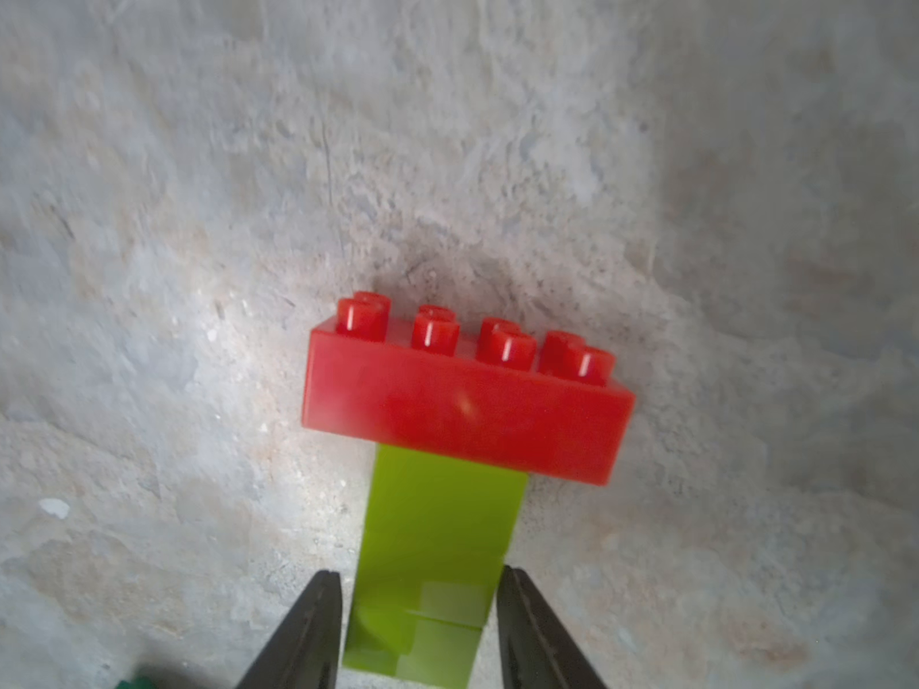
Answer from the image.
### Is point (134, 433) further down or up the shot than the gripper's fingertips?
In the shot, point (134, 433) appears further up.

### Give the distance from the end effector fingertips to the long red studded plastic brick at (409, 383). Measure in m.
Looks like 0.050 meters.

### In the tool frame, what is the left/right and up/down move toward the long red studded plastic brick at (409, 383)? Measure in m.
Shift 0.002 meters to the left and 0.049 meters up.

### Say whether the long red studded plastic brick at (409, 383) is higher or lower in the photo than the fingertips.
In the photo, the long red studded plastic brick at (409, 383) appears higher than the fingertips.

